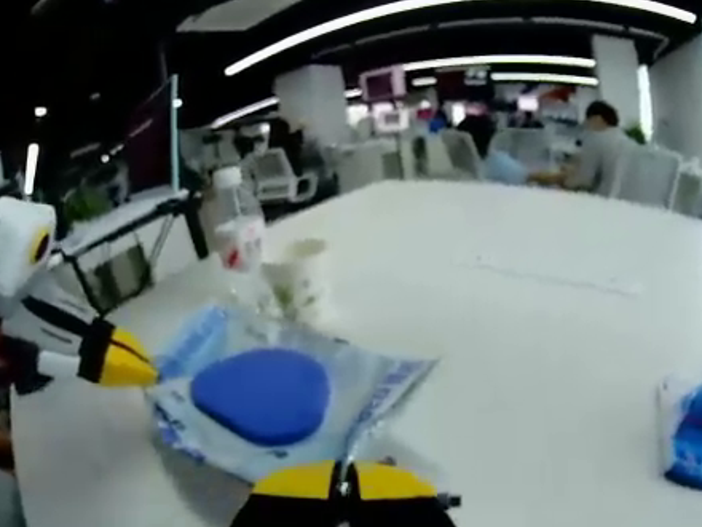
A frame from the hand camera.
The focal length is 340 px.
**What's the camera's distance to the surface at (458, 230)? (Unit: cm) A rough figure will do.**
around 58 centimeters

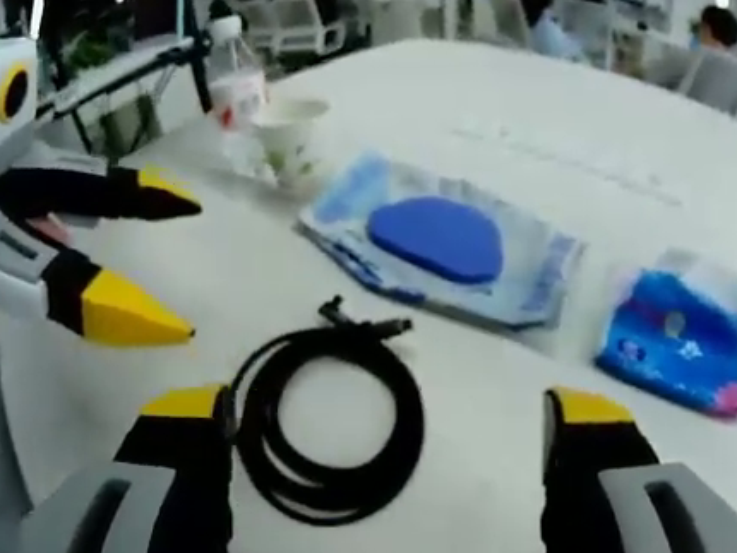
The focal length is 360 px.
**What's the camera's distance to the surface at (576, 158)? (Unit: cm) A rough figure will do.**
around 35 centimeters

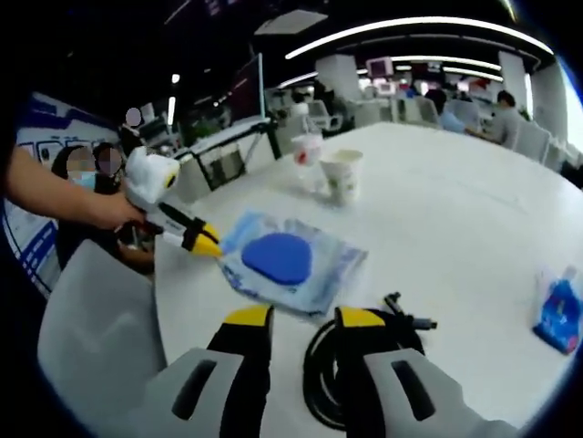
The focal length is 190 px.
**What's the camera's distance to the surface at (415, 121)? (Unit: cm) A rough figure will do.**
around 380 centimeters

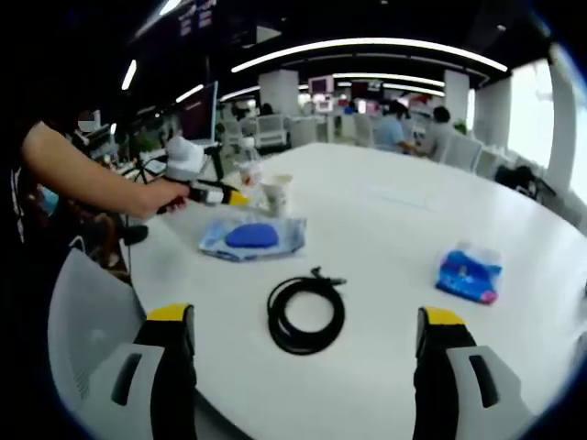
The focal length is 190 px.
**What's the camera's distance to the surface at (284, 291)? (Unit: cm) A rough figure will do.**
around 27 centimeters

